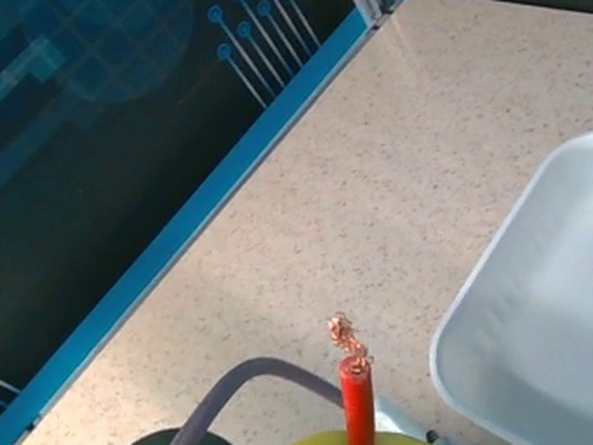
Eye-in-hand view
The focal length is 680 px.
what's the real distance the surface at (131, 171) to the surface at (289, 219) Estimated: 7.5 inches.
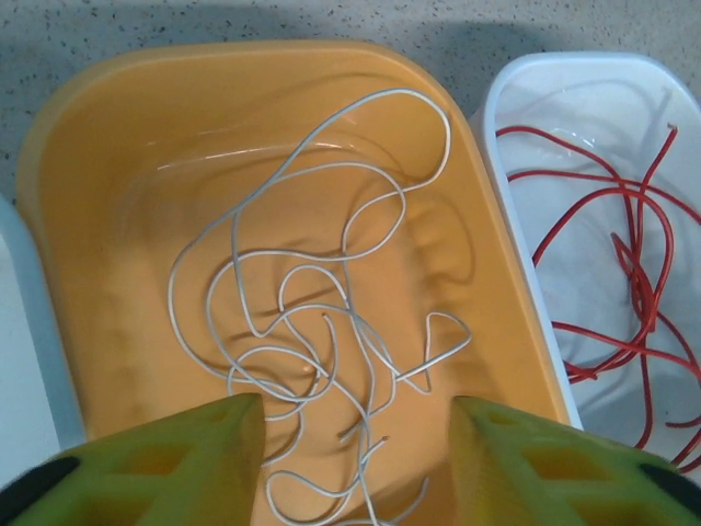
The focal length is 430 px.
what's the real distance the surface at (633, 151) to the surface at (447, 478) Estimated: 9.1 inches.
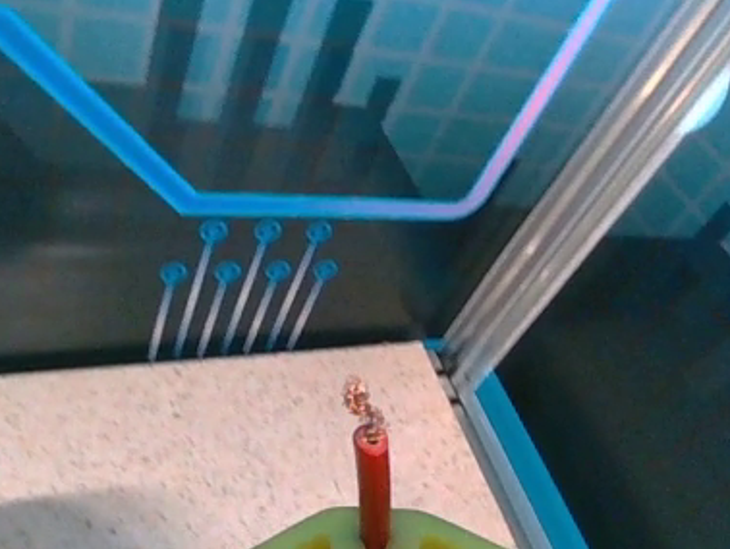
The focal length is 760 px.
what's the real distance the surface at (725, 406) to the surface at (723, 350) Estimated: 1.4 inches.
